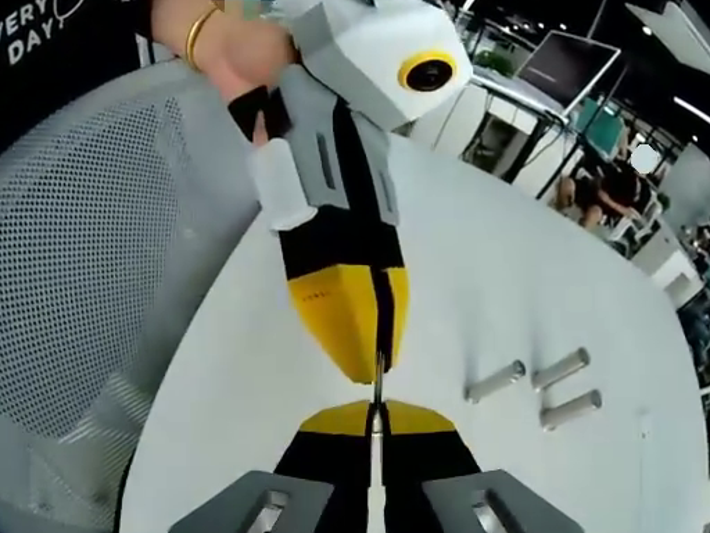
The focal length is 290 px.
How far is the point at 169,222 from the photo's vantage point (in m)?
0.212

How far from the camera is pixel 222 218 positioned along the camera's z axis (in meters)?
0.267

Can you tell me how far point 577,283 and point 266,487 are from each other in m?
0.499

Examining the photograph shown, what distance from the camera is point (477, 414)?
0.207 metres

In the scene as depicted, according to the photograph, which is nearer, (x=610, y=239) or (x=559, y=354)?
(x=559, y=354)

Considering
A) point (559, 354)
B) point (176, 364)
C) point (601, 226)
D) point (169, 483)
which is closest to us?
point (169, 483)

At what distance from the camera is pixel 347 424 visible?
3.47 inches

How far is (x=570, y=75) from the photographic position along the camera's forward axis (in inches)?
16.87

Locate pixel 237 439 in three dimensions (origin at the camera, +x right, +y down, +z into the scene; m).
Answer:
(-0.076, 0.111, 0.155)

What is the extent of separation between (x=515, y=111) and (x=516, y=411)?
77.60 inches

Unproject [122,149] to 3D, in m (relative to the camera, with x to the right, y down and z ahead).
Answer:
(-0.166, -0.084, 0.148)

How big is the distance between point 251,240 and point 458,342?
21.1 cm

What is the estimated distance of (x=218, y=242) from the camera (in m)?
0.265

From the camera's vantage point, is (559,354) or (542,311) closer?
(559,354)

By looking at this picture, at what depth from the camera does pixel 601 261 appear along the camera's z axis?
0.465 m

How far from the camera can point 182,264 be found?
0.231 meters

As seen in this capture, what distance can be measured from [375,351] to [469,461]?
59 mm

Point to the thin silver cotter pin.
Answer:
[377, 381]
